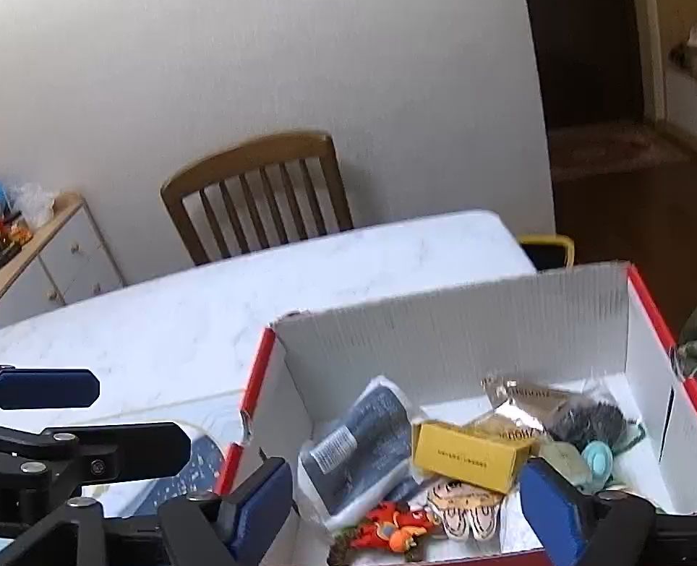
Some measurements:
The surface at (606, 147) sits 263 cm from the camera.
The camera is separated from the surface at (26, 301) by 109 cm.
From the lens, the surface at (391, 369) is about 43 cm away.
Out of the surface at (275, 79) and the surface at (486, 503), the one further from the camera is the surface at (275, 79).
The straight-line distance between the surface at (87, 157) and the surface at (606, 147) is 248 cm.
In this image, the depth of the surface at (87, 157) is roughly 137 cm.
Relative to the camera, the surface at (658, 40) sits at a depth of 244 cm.
